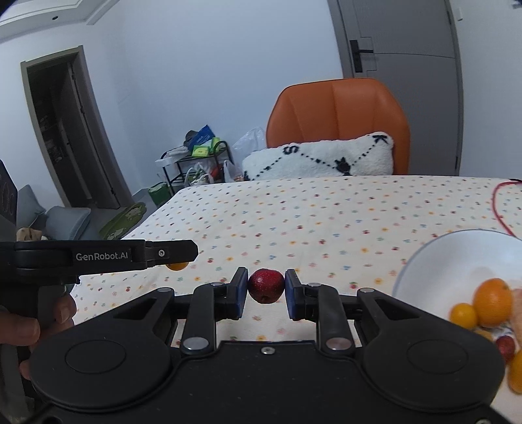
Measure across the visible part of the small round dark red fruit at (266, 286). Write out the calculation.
Real size ≈ 1.9 cm
Edge pixels: (266, 268), (266, 304)
Size in pixels = 304 - 268 = 36 px
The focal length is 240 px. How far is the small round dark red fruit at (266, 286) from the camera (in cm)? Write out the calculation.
Distance from the camera = focal length · real size / size in pixels = 240 · 1.9 / 36 = 12.7 cm
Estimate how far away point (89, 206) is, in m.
2.95
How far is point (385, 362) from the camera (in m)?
0.04
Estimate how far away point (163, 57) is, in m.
1.68
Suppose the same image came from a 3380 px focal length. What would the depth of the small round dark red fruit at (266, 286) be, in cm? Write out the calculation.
Distance from the camera = focal length · real size / size in pixels = 3380 · 1.9 / 36 = 178.4 cm
